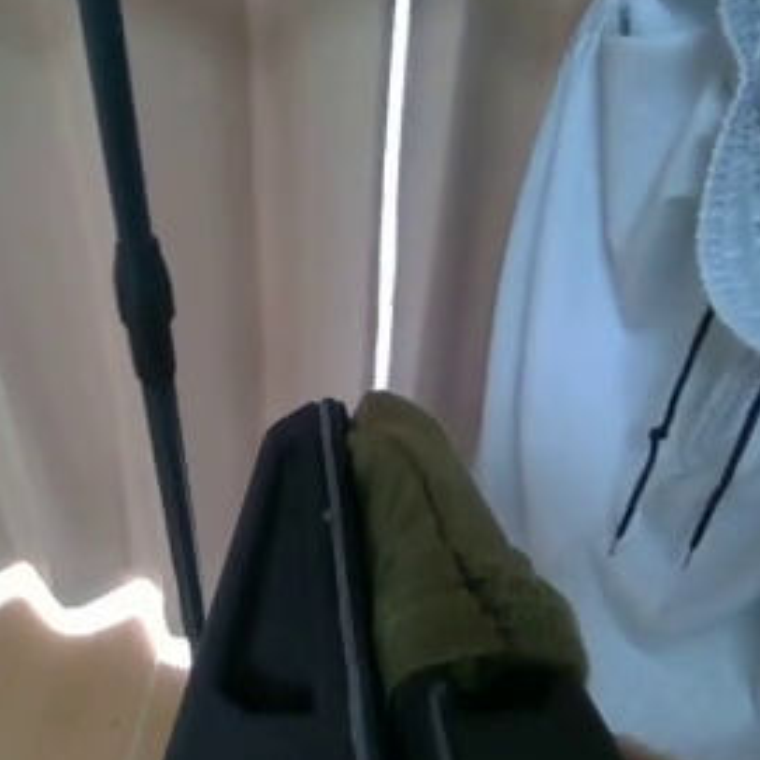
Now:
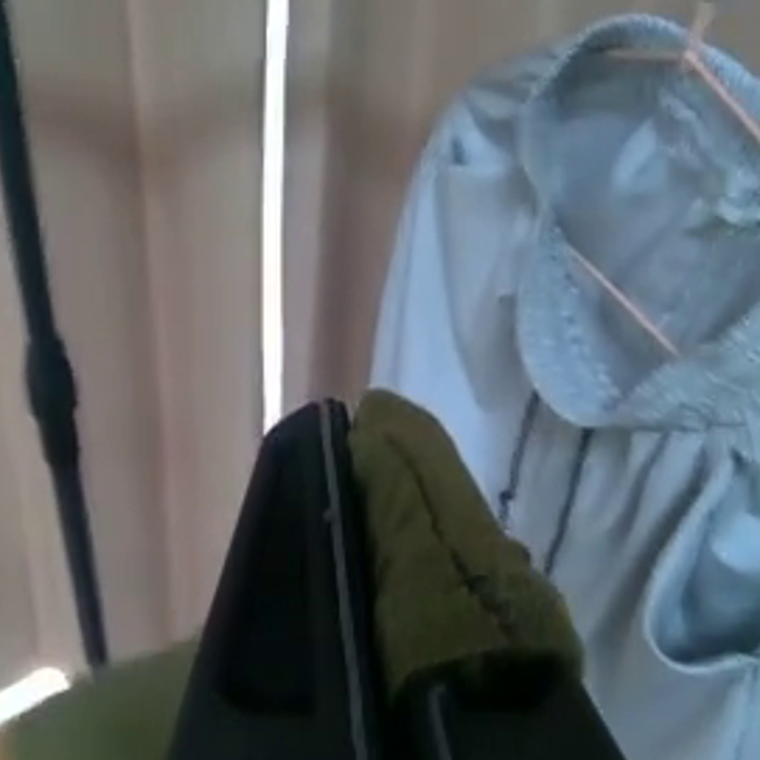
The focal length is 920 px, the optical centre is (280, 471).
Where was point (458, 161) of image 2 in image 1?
[625, 31]
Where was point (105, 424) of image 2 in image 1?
[204, 333]
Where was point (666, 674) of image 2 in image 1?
out of view
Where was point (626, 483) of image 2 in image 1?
out of view
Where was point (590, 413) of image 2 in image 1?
out of view
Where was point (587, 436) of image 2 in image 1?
out of view
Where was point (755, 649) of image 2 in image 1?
out of view
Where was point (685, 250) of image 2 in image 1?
out of view
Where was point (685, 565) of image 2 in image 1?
out of view
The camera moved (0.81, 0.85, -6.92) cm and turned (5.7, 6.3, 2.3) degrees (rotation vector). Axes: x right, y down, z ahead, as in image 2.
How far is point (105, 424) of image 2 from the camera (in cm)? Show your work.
Match in image 1: (204, 333)
Lens distortion: small
With the camera's turn undone = (204, 333) rotated by (-5.7, -6.3, -2.3) degrees = (98, 429)
Shift in x = 98 - 105 = -7 px, too small to triangulate
Estimated depth ~ 91.6 cm
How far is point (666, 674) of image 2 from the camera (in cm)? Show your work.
Match in image 1: out of view, so can't triangulate
Estimated depth ~ 49.7 cm
